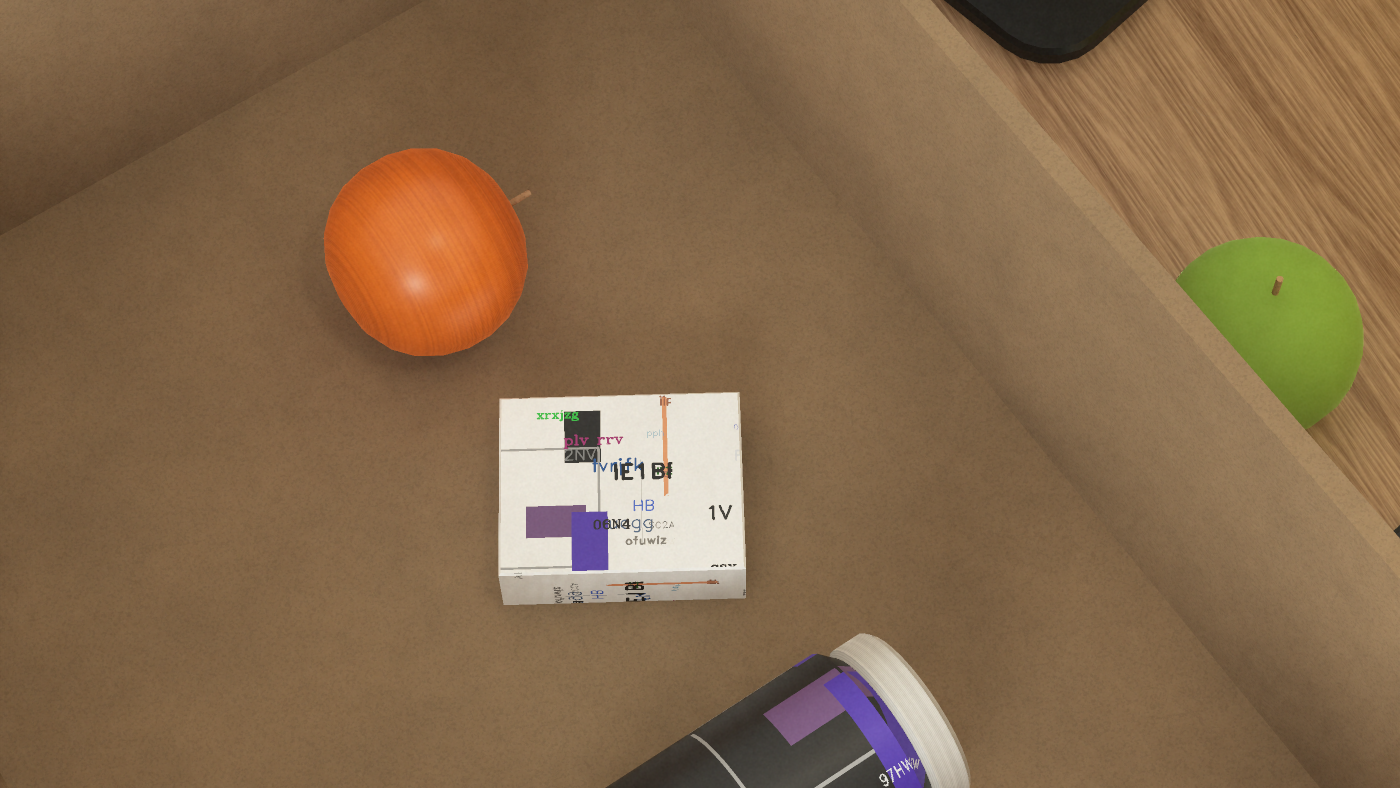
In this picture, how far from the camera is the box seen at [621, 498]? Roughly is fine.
About 1038 millimetres

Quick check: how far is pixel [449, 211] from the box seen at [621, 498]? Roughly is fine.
About 121 millimetres

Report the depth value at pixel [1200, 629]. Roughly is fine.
About 1034 millimetres

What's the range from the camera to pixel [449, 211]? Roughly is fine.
About 1038 millimetres

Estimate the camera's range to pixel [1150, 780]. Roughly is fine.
About 1017 millimetres

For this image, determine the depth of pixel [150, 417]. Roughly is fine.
About 1086 millimetres

